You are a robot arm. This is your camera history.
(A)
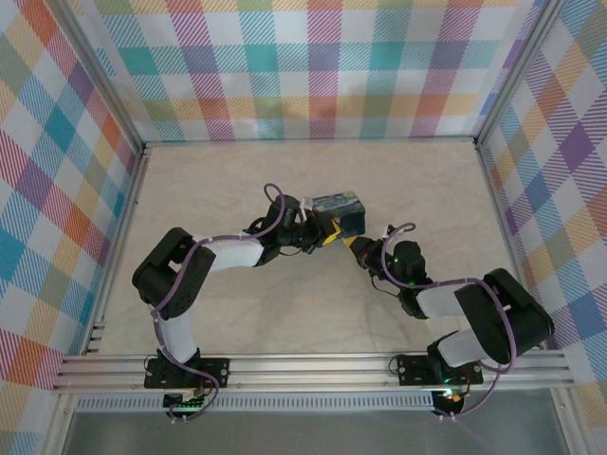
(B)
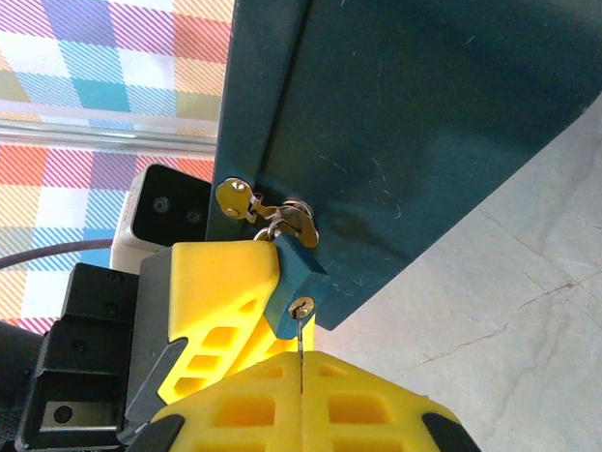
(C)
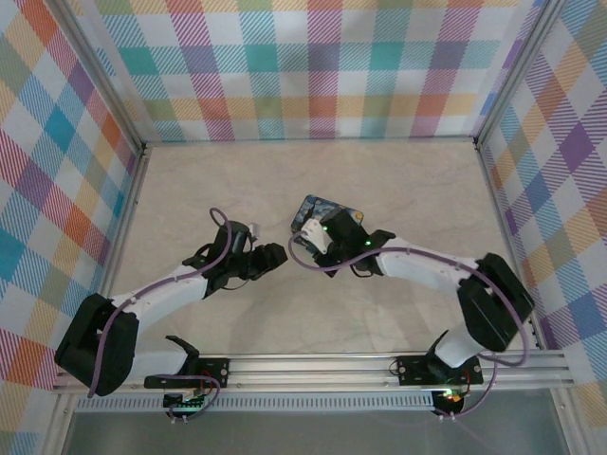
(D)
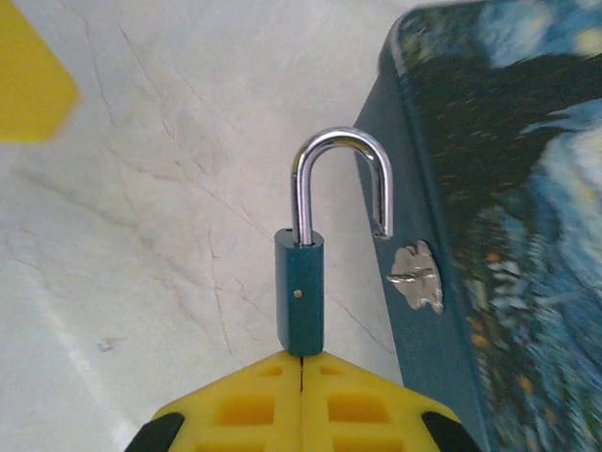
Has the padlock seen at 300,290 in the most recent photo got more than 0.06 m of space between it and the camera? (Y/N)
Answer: Y
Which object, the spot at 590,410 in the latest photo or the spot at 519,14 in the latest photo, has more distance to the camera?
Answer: the spot at 519,14 in the latest photo
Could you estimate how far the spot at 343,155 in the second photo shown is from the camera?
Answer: 0.109 m
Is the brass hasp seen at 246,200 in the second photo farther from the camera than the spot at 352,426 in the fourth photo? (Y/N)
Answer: Y
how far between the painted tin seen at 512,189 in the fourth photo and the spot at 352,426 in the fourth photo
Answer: 0.089 m
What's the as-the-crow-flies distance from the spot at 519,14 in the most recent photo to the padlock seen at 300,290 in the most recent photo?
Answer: 0.119 m
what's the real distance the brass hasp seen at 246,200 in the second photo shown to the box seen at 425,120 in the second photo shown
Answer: 0.061 m
